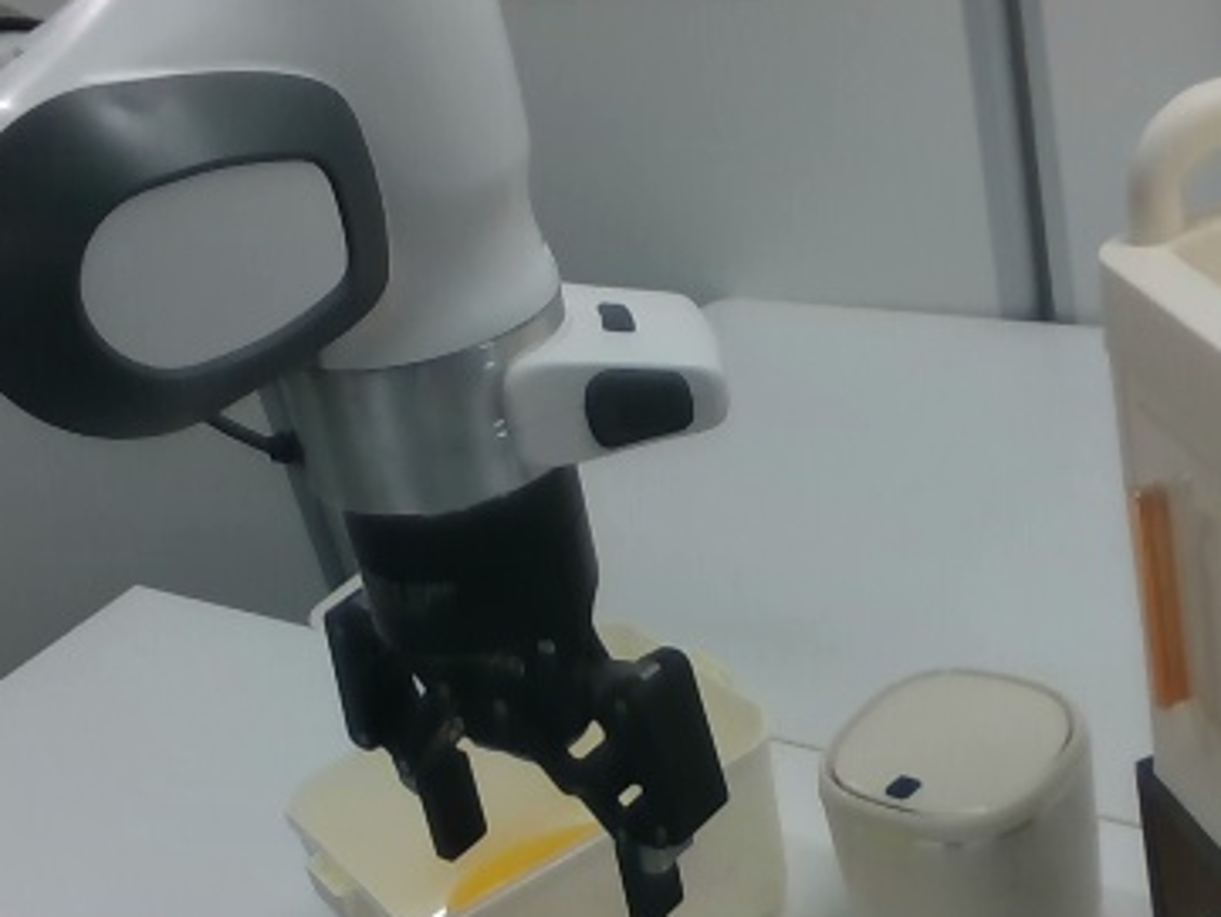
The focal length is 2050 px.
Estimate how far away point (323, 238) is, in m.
0.520
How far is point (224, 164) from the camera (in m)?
0.497
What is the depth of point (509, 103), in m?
0.561
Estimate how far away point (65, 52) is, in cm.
50.3
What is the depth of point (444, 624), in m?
0.623
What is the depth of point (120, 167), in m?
0.488
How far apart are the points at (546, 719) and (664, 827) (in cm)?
5.2
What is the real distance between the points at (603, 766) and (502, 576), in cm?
8.0
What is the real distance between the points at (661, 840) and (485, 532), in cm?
11.7
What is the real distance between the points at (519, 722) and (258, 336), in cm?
17.6
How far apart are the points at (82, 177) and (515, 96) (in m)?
0.133
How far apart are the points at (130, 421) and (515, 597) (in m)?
0.141
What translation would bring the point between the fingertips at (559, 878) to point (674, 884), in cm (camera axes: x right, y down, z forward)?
4.0, -0.2, -4.3
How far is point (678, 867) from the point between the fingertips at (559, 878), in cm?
6.1
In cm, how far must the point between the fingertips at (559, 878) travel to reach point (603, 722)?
7.3
